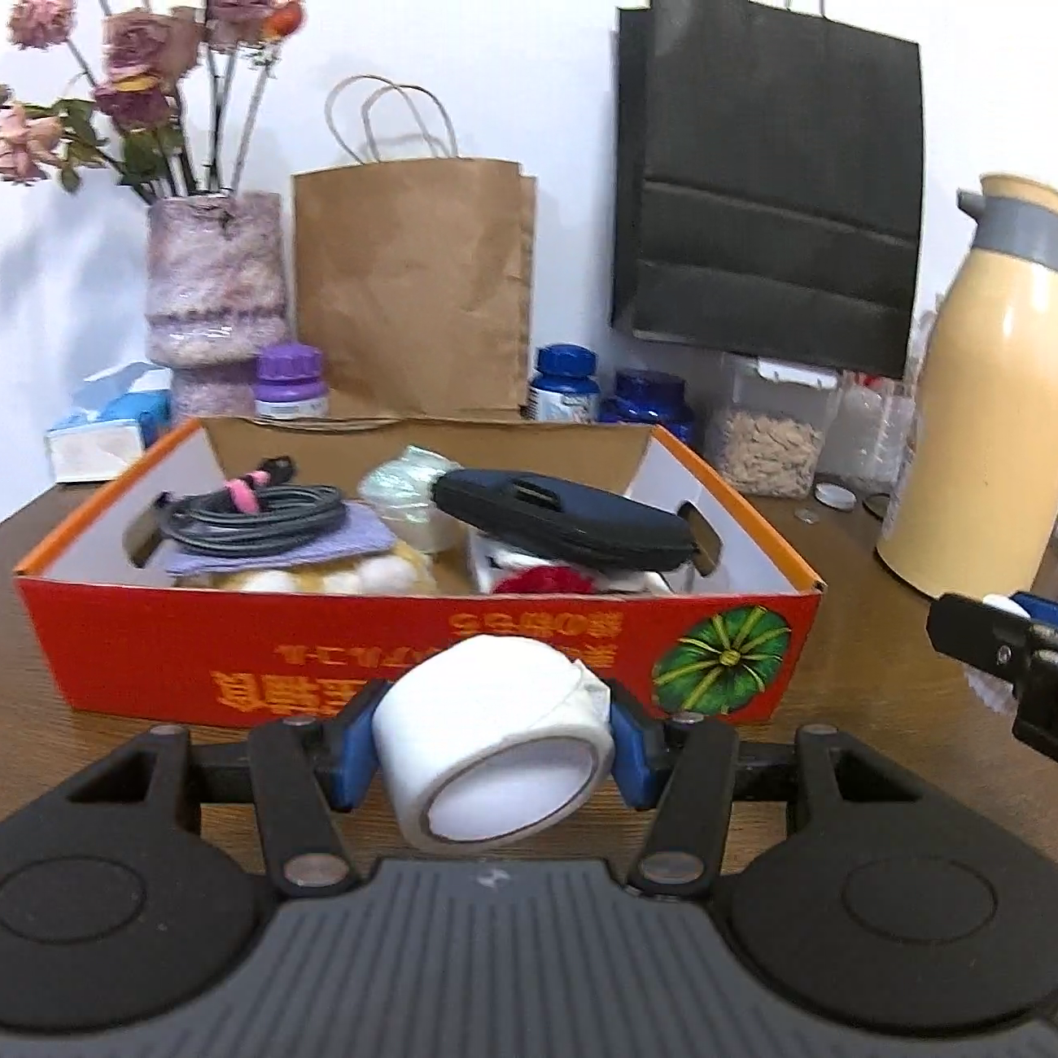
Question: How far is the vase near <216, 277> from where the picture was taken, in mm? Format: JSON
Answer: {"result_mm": 419}

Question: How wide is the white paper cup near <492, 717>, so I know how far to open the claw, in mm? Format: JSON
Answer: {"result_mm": 48}

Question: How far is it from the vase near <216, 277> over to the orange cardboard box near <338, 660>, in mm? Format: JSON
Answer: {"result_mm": 370}

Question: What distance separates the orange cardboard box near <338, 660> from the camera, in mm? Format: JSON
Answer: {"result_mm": 210}

